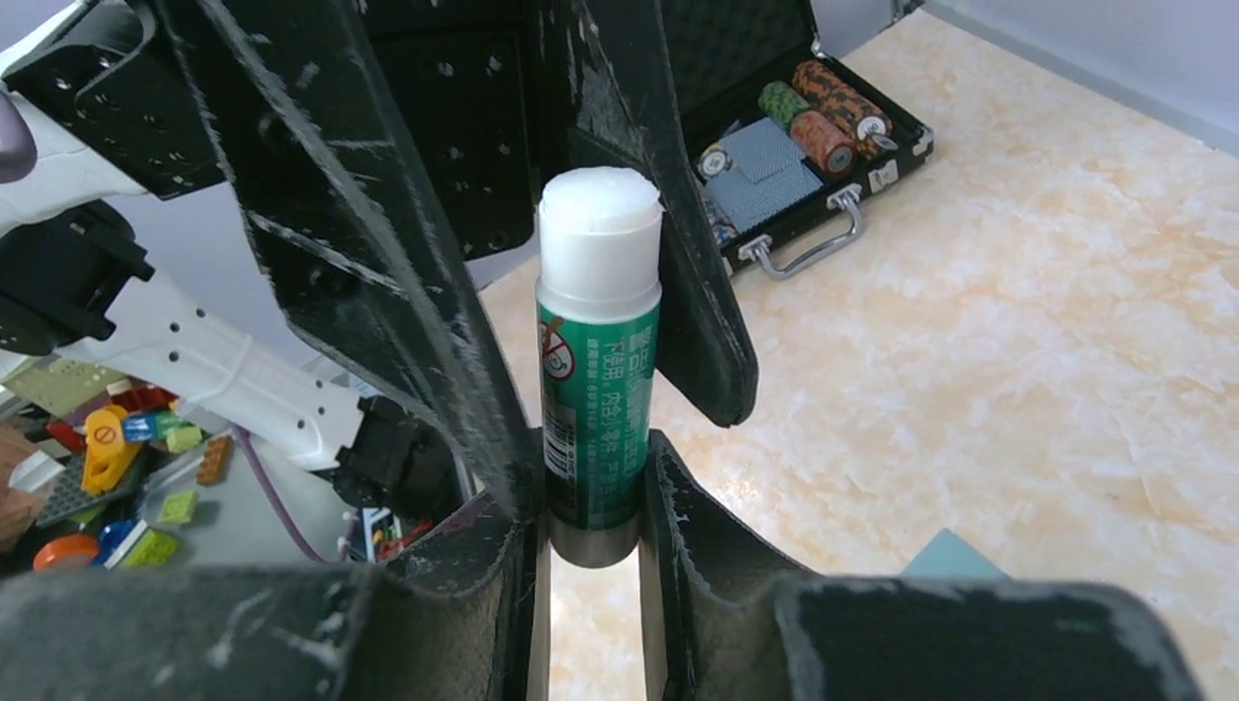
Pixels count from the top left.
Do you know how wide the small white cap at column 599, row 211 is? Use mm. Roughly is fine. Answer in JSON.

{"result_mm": 17}

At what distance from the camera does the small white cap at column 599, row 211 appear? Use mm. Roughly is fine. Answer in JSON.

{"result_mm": 85}

